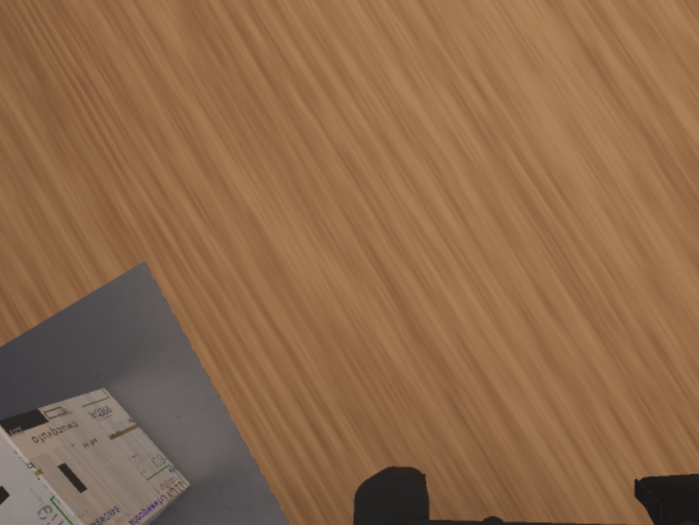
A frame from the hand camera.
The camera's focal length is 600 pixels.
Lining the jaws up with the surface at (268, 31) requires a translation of 10.1 cm to the left and 17.3 cm up.
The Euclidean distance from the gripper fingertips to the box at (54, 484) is 17.2 cm.
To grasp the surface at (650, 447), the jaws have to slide right.
